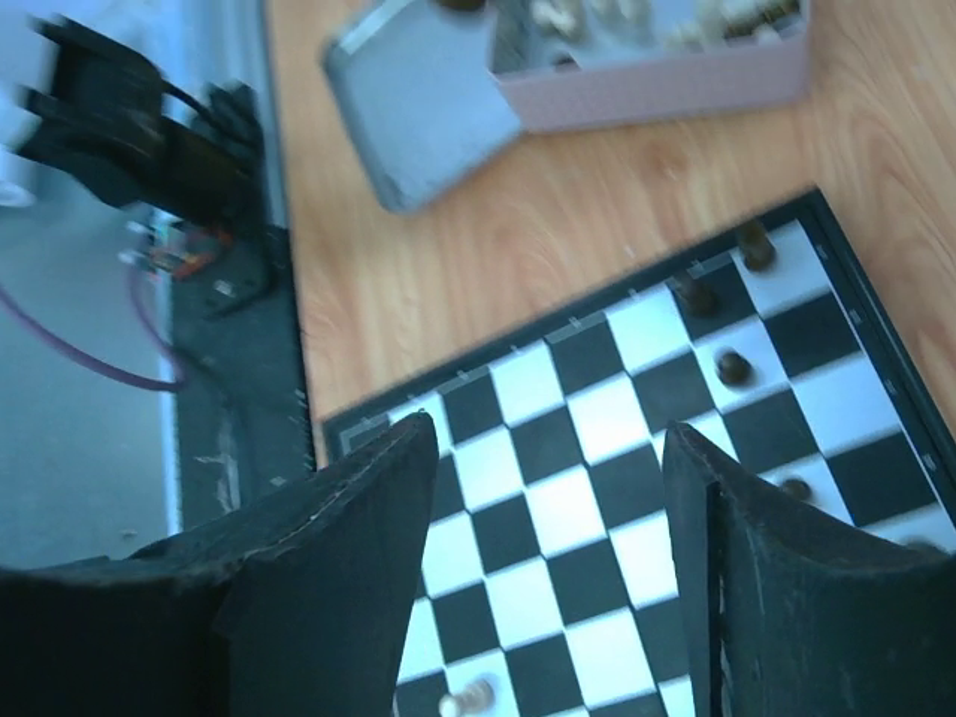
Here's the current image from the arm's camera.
Operator: To get my fingers lined up with the dark pawn near (758,250), which way and how far do I move sideways?
Robot: Right 0.093 m
Operator: Compute the distance along the gripper's forward axis from the finger tips to the dark pawn near (758,250).
Robot: Approximately 0.151 m
